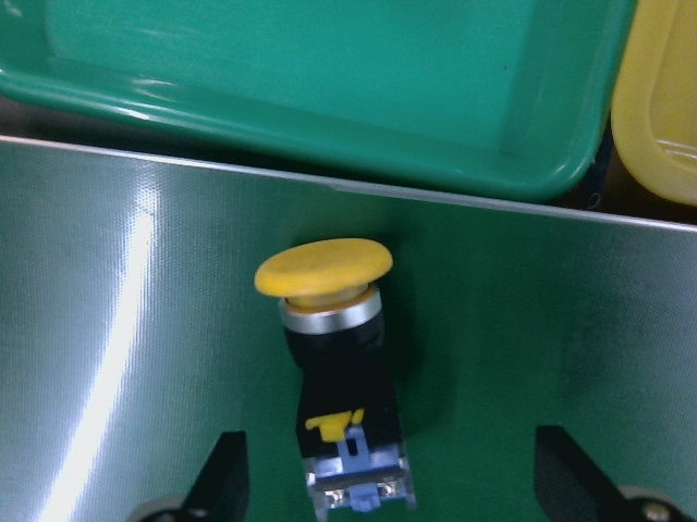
<question>Which direction, right or left, would you tug the yellow tray at pixel x=655, y=141 to get it nearer the middle of the image?</question>
<answer>Left.</answer>
<question>To put the green tray at pixel x=480, y=98 at the image centre by turning the camera, should the camera turn right or left?</question>
<answer>Right.</answer>
